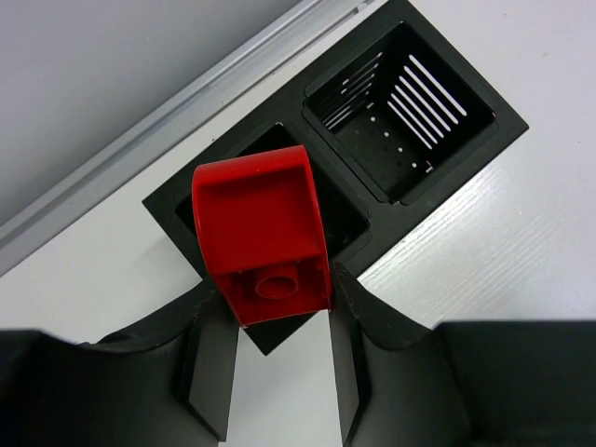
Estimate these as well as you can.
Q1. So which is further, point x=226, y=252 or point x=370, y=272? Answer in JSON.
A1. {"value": "point x=370, y=272"}

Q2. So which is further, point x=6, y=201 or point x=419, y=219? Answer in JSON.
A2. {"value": "point x=6, y=201"}

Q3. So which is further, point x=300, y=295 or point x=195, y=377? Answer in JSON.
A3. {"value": "point x=300, y=295"}

